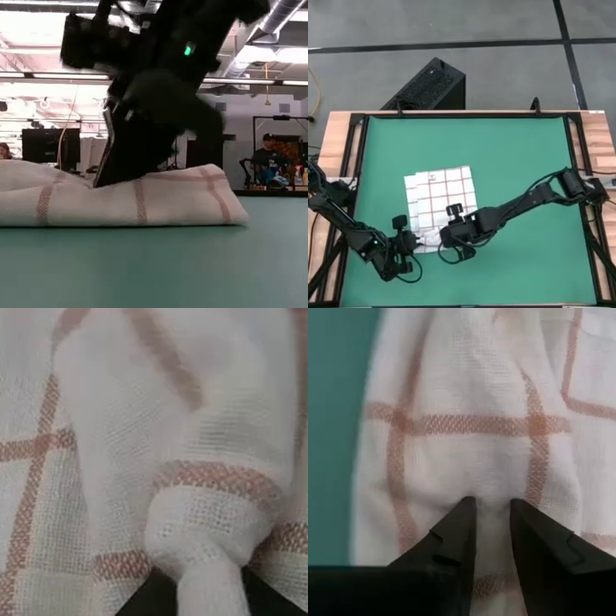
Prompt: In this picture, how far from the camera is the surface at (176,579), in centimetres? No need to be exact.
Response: Looks like 9 cm.

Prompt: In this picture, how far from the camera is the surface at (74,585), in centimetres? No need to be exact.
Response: Looks like 13 cm.

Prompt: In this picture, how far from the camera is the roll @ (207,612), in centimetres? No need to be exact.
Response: Looks like 7 cm.

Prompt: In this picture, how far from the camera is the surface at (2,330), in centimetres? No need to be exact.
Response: Looks like 17 cm.

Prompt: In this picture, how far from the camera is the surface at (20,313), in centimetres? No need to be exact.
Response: Looks like 17 cm.

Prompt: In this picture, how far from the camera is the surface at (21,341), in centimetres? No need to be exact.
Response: Looks like 17 cm.

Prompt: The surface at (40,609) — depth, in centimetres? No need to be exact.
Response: Roughly 13 cm.

